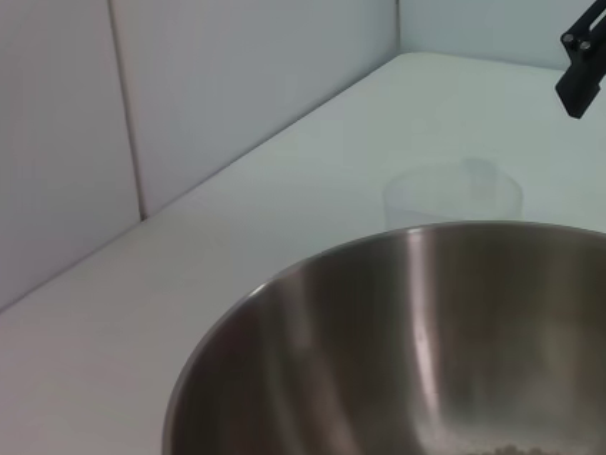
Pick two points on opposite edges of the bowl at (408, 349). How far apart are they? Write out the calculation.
Physical size: about 9.5 cm
Opposite edges: (516, 223), (516, 447)
Size in the image = 447 - 223 = 224 px
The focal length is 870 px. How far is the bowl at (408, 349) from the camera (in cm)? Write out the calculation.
Depth = focal length * physical size / size in the image = 870 * 9.5 / 224 = 36.9 cm
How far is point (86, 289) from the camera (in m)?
0.498
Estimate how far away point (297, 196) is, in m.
0.597
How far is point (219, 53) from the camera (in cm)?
61.1
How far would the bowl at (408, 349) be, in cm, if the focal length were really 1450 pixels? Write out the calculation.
Depth = focal length * physical size / size in the image = 1450 * 9.5 / 224 = 61.5 cm
